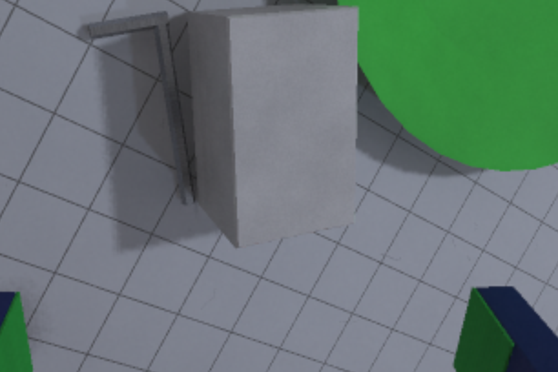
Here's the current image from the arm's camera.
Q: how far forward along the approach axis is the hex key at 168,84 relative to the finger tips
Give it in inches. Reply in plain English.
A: The axial distance from the jaws to the hex key at 168,84 is 4.0 inches.
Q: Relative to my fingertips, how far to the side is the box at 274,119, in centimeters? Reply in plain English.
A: The left-right offset of the box at 274,119 with respect to the end effector is 1.5 centimeters right.
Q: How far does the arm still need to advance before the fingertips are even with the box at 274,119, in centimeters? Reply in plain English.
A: Depth-wise, along the approach, the box at 274,119 lies in front of the fingers by 7.3 centimeters.
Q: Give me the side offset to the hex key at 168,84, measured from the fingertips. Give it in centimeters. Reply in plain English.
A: The side offset from the fingertips to the hex key at 168,84 works out to 2.2 centimeters left.
